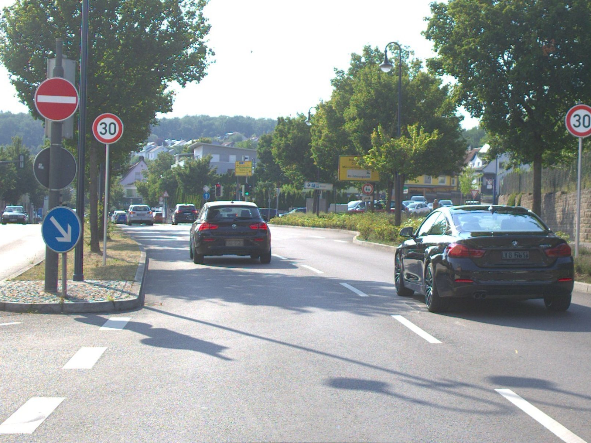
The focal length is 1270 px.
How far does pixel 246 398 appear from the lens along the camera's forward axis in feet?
31.2

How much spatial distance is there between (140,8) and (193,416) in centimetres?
2136

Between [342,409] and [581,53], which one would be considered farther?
[581,53]

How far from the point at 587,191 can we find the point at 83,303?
29.7m

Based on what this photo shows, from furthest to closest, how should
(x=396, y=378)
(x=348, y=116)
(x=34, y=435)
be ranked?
(x=348, y=116) → (x=396, y=378) → (x=34, y=435)

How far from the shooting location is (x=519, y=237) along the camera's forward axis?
1527 cm

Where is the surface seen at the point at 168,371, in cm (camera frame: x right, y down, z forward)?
(-110, 129, 1097)

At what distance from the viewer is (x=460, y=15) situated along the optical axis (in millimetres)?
27154

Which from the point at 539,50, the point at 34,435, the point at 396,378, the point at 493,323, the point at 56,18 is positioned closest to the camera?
the point at 34,435

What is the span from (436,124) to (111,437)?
1747 inches

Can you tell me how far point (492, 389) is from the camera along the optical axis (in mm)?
10011

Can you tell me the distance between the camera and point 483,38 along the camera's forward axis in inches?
1003

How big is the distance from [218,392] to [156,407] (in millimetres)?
854

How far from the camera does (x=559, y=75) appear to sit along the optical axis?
25.6 metres

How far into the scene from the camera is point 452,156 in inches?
2011

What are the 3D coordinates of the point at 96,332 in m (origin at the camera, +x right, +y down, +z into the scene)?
(-2.18, 1.21, 13.92)

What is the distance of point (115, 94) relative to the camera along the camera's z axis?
91.9 feet

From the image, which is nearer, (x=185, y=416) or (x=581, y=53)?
(x=185, y=416)

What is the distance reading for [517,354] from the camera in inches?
481

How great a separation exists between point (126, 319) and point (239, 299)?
340 cm

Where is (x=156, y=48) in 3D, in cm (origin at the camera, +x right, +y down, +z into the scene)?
(-307, -380, 2800)

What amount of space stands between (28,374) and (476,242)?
6507 millimetres

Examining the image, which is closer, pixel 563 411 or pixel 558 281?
pixel 563 411
